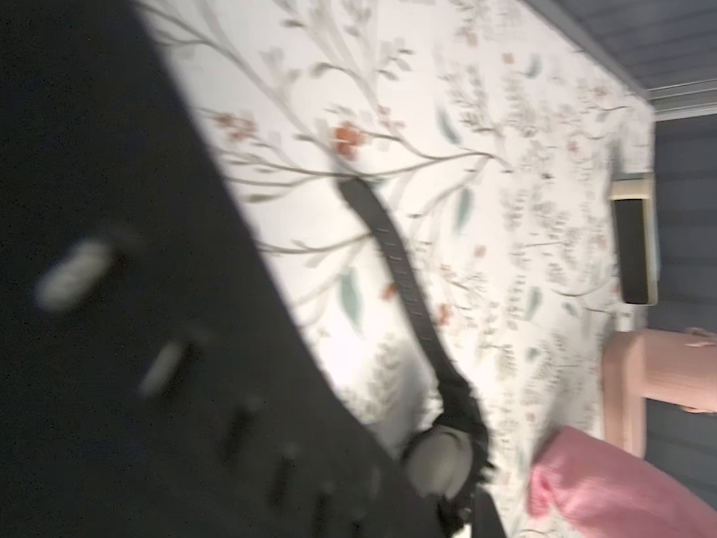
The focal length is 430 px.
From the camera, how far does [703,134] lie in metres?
0.55

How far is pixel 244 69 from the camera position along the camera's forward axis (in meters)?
0.16

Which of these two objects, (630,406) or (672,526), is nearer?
(672,526)

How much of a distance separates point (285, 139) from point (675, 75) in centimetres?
60.7

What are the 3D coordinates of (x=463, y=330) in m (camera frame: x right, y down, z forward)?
(0.066, 0.036, 0.257)

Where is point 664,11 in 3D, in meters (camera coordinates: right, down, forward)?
(0.289, -0.230, 0.355)

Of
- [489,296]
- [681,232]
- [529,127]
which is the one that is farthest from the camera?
[681,232]

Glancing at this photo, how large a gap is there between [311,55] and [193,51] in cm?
4.5

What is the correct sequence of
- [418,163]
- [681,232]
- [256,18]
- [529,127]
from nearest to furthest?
1. [256,18]
2. [418,163]
3. [529,127]
4. [681,232]

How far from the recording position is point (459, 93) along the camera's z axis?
24.1cm

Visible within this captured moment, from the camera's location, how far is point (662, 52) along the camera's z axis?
0.44 m

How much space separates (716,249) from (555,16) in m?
0.46

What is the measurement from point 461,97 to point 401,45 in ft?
0.17

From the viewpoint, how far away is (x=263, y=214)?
0.550 ft

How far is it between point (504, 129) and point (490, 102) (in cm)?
2.3

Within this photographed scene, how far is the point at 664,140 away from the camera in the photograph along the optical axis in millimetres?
594

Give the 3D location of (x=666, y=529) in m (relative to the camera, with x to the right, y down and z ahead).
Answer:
(0.237, 0.190, 0.288)

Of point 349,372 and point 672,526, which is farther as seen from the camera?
point 672,526

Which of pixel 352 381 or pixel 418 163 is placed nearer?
pixel 352 381

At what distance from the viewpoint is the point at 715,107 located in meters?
0.54

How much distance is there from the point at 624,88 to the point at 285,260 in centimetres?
47.8

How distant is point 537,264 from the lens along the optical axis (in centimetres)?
32.3

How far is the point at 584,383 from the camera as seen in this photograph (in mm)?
411
